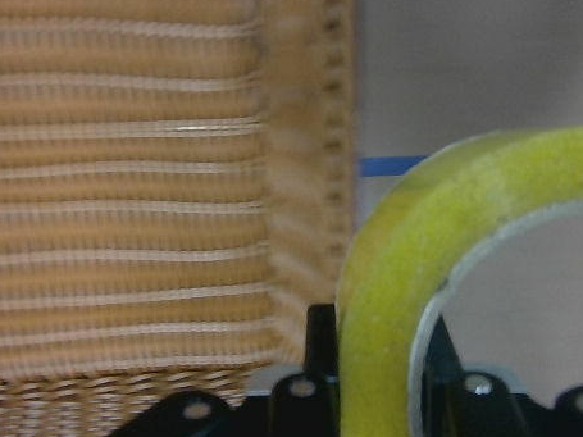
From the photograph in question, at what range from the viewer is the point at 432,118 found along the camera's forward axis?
302 millimetres

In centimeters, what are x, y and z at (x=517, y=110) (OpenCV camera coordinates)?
(11.7, -5.6, 30.2)

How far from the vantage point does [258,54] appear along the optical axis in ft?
0.896

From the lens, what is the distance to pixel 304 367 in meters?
0.125

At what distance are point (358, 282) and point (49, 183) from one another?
0.221 meters

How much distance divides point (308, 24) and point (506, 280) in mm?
188

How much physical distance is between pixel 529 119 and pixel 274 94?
0.444 feet

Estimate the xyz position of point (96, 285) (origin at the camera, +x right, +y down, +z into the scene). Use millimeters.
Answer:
(-98, 33, 311)

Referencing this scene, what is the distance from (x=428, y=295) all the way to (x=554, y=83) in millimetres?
229

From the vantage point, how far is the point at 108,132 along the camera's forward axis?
11.23 inches

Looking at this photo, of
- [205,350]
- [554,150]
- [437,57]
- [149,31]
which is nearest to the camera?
[554,150]

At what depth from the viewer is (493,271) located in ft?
1.103

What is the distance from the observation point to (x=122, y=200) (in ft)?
0.972

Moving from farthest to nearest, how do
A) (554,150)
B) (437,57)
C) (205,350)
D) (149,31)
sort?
(205,350), (437,57), (149,31), (554,150)

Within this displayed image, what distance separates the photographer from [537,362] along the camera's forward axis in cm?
36.1

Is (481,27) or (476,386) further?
(481,27)

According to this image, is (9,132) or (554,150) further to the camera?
(9,132)

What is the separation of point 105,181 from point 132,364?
0.100 m

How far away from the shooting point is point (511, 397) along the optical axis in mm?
106

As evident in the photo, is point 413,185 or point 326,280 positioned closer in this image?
point 413,185

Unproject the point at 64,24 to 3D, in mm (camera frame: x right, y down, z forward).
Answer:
(-100, -86, 269)

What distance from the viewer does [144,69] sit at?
0.275m

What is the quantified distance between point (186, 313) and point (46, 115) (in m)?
0.117
